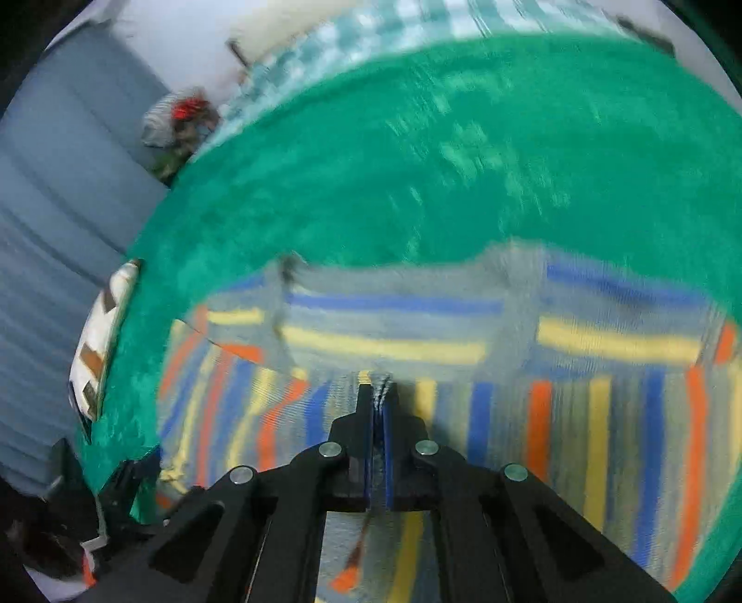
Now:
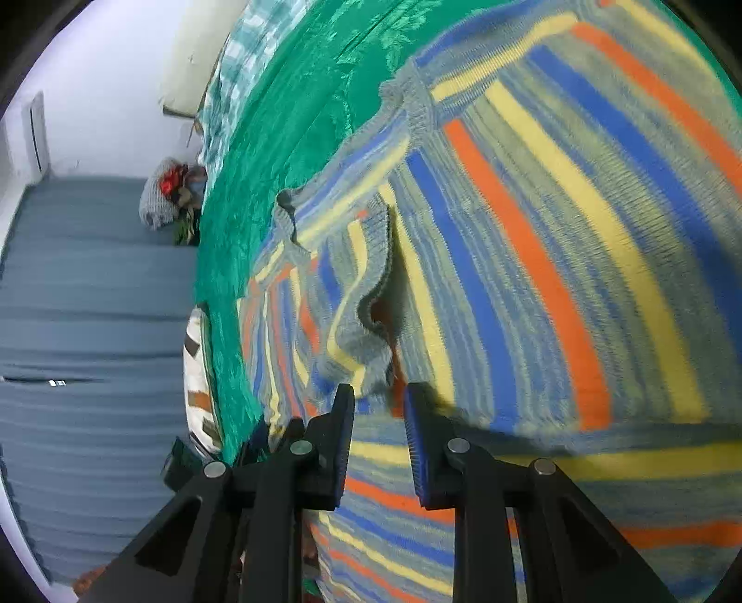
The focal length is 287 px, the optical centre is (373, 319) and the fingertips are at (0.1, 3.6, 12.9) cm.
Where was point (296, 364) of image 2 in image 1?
[228, 456]
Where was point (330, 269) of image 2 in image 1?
[321, 412]
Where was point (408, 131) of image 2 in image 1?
[491, 339]
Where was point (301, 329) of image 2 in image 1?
[252, 438]
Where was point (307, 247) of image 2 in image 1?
[293, 352]
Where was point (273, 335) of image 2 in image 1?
[206, 402]
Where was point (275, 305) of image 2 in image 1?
[223, 378]
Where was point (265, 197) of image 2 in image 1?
[263, 226]
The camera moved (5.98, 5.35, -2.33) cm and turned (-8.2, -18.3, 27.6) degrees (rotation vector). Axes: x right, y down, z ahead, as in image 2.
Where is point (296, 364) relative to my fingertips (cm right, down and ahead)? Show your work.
In image 1: (228, 456)
Lens distortion: significant, but it mostly cancels in the depth
Without the rotation = (228, 456) rotated by (8.2, 18.3, -27.6) degrees = (391, 427)
Shift in x = 391 - 296 = 95 px
Pixels from centre = 391 - 373 = 18 px
Depth = (focal length * move right - pixels from centre * move ahead) / shift = (287 * 5.98 - 18 * (-2.33)) / 95 = (1716.26 - (-41.94)) / 95 = 1758.2 / 95 = 18.5 cm
Right of the camera: about -5.1 cm
Down from the camera: about 3.0 cm
From the fingertips = (right, down, depth) - fingertips = (-5.1, 3.0, 18.5) - (0.1, 3.6, 12.9) = (-5.2, -0.6, 5.6) cm
Between the fingers? no
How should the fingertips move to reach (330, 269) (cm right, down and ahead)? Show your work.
In image 1: (321, 412)
Lens distortion: small
Without the rotation = (321, 412) rotated by (8.2, 18.3, -27.6) degrees = (449, 362)
Shift in x = 449 - 330 = 119 px
Pixels from centre = 449 - 373 = 76 px
Depth = (focal length * move right - pixels from centre * move ahead) / shift = (287 * 5.98 - 76 * (-2.33)) / 119 = (1716.26 - (-177.08)) / 119 = 1893.34 / 119 = 15.9 cm
Right of the camera = (x - centre x) * depth / focal length = (330 - 373) * 15.9 / 287 = -2.4 cm
Down from the camera = (y - centre y) * depth / focal length = (269 - 319) * 15.9 / 287 = -2.8 cm
From the fingertips = (right, down, depth) - fingertips = (-2.4, -2.8, 15.9) - (0.1, 3.6, 12.9) = (-2.5, -6.4, 3.0) cm
Between the fingers? no
